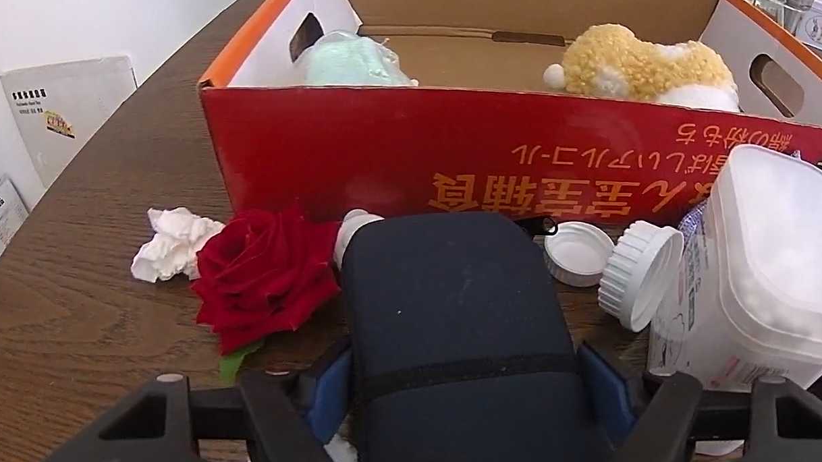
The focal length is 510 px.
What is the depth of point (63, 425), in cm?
12.9
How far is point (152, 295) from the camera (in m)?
0.179
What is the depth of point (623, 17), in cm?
37.1
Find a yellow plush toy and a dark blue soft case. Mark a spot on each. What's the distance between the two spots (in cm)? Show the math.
Yellow plush toy: pixel (646, 69), depth ≈ 24.8 cm
Dark blue soft case: pixel (457, 299), depth ≈ 14.3 cm
Difference in the image plane ≈ 14.1 cm
Depth difference = 24.8 - 14.3 = 10.5 cm
Straight-line distance = √(difference in the image plane² + depth difference²) = √(14.1² + 10.5²) = 17.6 cm
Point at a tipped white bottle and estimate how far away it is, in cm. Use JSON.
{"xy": [775, 267], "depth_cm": 10.2}
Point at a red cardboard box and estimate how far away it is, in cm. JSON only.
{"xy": [410, 150], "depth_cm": 17.8}
